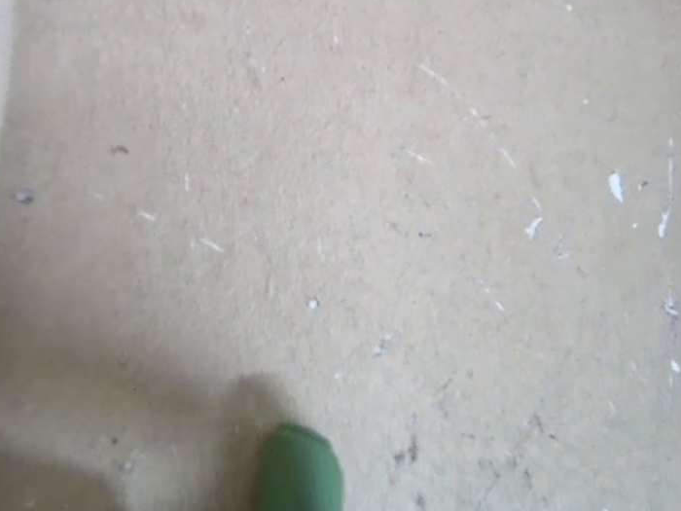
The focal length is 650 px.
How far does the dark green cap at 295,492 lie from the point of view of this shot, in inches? ~4.1 in
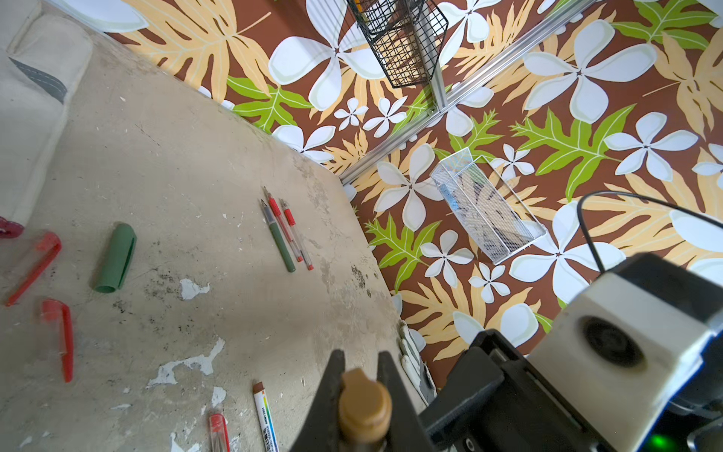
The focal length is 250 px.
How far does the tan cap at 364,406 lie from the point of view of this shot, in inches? ~2.4 in
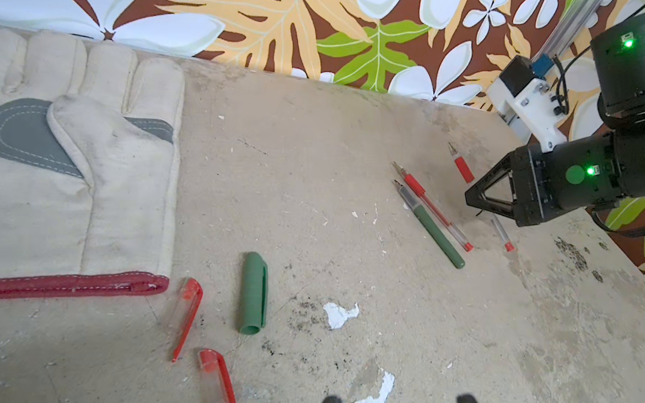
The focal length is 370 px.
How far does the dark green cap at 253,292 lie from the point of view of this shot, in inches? ~10.7 in
